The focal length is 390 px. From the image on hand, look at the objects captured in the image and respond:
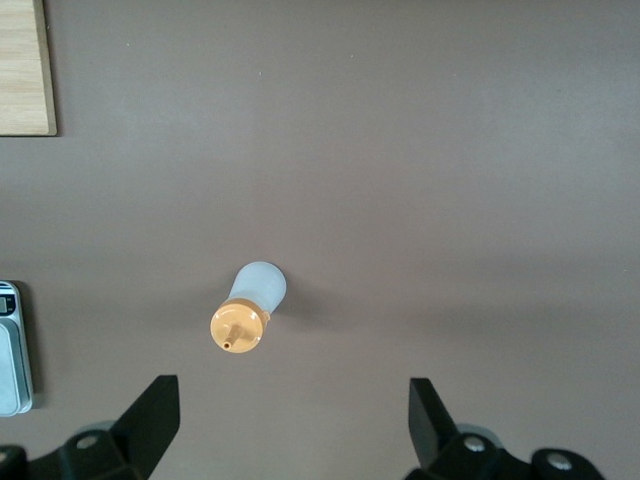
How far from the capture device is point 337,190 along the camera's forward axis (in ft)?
1.711

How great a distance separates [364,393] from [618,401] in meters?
0.362

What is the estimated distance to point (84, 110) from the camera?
20.55 inches

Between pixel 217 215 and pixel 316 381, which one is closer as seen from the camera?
pixel 217 215

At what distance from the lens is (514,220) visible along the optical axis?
51.5 cm

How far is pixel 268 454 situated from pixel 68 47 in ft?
2.084

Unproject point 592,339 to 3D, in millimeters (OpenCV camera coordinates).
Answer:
(380, 139, 537)

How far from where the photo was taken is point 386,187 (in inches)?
20.36

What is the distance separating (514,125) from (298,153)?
0.278 metres

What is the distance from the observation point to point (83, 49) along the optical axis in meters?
0.509

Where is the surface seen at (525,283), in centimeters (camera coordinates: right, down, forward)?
(28.1, 6.0, 52.9)

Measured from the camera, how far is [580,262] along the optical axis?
52.0 centimetres

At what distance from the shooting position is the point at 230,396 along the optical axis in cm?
58.3

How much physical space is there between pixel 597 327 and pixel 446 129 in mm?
346

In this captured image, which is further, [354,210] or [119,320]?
[119,320]

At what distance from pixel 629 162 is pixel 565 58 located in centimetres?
15.7

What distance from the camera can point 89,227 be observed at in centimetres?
55.0

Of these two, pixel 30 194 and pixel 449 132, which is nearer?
pixel 449 132

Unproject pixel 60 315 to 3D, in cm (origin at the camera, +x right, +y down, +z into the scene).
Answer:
(-38.2, 11.1, 57.5)

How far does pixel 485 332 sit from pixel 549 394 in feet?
0.445

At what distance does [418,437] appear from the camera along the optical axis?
0.132 metres
